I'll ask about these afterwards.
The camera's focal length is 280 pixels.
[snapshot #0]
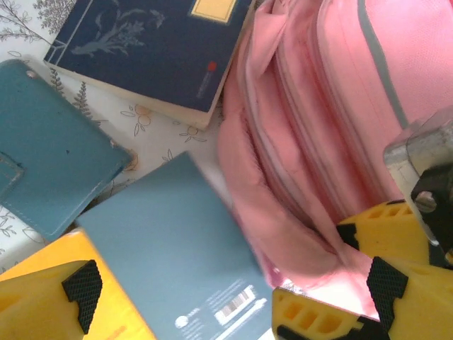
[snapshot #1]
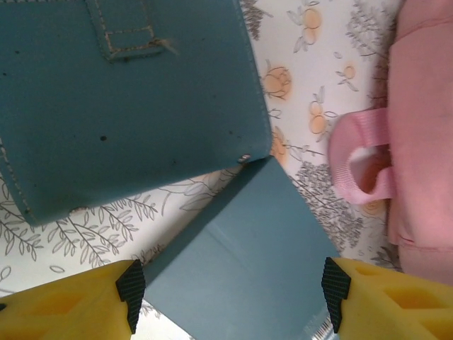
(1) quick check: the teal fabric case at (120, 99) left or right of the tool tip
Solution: Left.
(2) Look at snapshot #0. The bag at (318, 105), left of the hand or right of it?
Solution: Right.
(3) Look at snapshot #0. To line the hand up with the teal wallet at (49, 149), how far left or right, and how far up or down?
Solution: Left by 12.2 centimetres; up by 0.5 centimetres.
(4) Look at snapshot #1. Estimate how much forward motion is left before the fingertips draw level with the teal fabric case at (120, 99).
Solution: 3.3 centimetres.
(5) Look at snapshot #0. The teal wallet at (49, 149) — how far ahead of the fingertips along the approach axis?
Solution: 10.1 centimetres.
